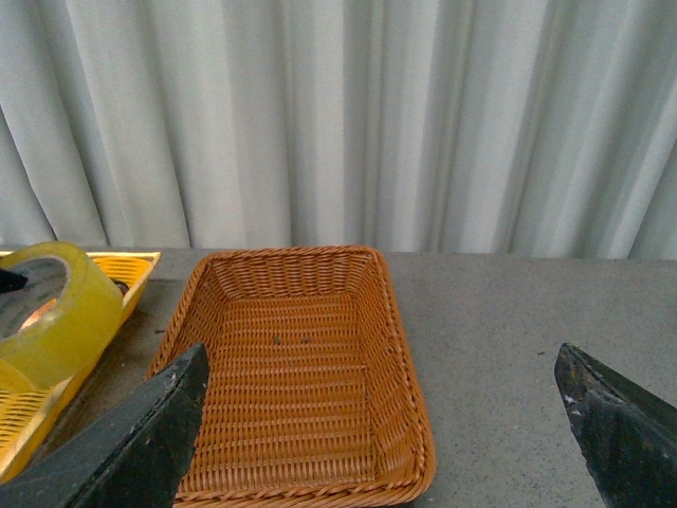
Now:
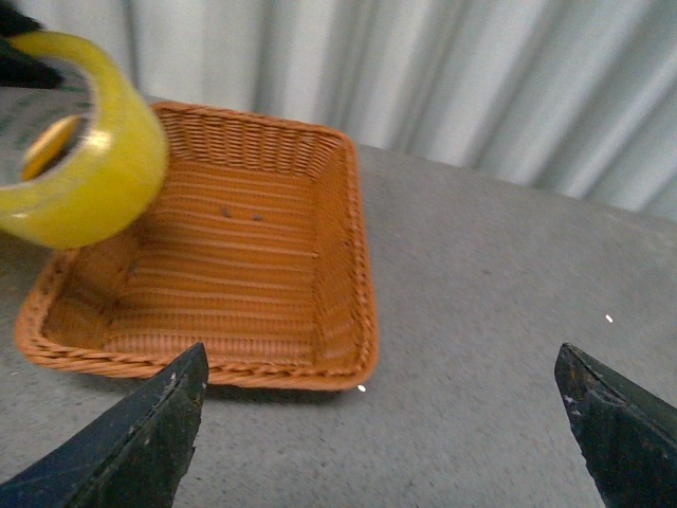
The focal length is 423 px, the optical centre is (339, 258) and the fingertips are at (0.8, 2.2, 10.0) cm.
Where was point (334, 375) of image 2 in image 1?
[395, 487]
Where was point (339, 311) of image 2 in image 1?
[392, 419]
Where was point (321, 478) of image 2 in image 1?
out of view
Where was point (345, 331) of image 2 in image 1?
[401, 439]
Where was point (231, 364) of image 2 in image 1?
[294, 489]
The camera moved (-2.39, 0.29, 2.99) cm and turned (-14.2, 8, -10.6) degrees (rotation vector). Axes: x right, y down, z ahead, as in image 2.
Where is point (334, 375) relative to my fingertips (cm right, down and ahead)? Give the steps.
Same point in image 1: (395, 487)
Lens distortion: small
Without the rotation = (395, 487) rotated by (14.2, -8, 10.6) degrees = (303, 366)
Disparity in x = 303 − 334 = -31 px
Pixels from centre = 303 − 339 = -36 px
Depth = (focal length × move right − pixels from centre × move ahead) / disparity = (423 × (-2.39) − (-36) × 2.99) / (-31) = (-1010.97 − (-107.64)) / (-31) = -903.33 / (-31) = 29.1 cm
Right of the camera = (x − centre x) × depth / focal length = (334 − 339) × 29.1 / 423 = -0.3 cm
Down from the camera = (y − centre y) × depth / focal length = (375 − 258) × 29.1 / 423 = 8.0 cm
From the fingertips = (right, down, depth) − fingertips = (-0.3, 8.0, 29.1) − (0.8, 2.2, 10.0) = (-1.1, 5.8, 19.1) cm
Between the fingers? no
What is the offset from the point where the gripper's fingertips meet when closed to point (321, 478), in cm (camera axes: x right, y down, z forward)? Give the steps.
Same point in image 1: out of view, so can't triangulate
Depth ≈ 30.0 cm
Right of the camera ≈ -1.3 cm
Down from the camera ≈ 15.8 cm
From the fingertips = (right, down, depth) − fingertips = (-1.3, 15.8, 30.0) − (0.8, 2.2, 10.0) = (-2.1, 13.6, 20.0) cm
Between the fingers? no
